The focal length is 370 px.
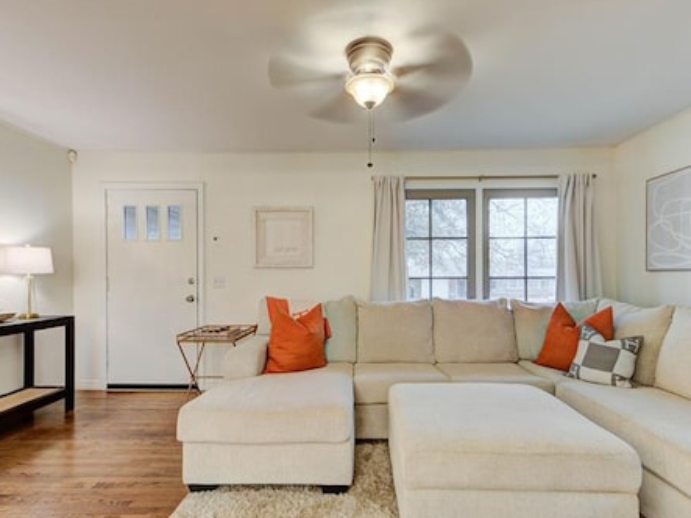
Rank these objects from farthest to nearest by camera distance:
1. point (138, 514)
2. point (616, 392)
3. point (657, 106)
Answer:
1. point (657, 106)
2. point (616, 392)
3. point (138, 514)

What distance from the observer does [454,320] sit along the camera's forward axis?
9.82 feet

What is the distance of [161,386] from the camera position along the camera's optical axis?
12.0ft

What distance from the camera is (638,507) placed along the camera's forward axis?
4.51ft

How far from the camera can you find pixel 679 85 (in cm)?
241

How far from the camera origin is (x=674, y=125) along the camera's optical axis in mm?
2880

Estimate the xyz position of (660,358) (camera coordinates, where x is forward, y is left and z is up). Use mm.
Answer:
(2171, -1916, -611)

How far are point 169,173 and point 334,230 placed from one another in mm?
1733

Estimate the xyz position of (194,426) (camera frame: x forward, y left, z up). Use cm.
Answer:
(188, 78, -87)

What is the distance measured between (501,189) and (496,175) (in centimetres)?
15

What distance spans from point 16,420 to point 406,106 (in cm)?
373

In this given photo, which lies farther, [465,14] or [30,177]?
[30,177]

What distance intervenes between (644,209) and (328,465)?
3.33 m

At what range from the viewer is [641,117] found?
2927 millimetres

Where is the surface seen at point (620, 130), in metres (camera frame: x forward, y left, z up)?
(3.17, -2.32, 1.06)

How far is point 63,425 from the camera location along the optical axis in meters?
2.84

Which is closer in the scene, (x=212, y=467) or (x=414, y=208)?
(x=212, y=467)

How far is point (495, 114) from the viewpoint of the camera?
9.40 feet

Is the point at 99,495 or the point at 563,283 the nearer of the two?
the point at 99,495

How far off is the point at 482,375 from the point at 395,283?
4.11ft

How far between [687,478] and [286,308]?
2.34m

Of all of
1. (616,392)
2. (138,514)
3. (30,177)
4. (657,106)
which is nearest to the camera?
(138,514)

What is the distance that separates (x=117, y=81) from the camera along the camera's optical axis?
244cm
